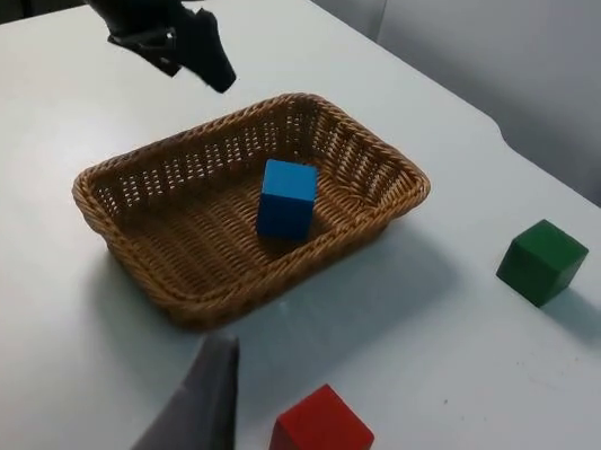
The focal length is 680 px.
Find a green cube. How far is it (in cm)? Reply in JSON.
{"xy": [541, 262], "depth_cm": 61.0}
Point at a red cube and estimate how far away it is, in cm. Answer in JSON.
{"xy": [321, 422], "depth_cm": 46.4}
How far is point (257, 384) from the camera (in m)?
0.544
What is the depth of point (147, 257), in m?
0.620
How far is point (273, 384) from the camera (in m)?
0.545
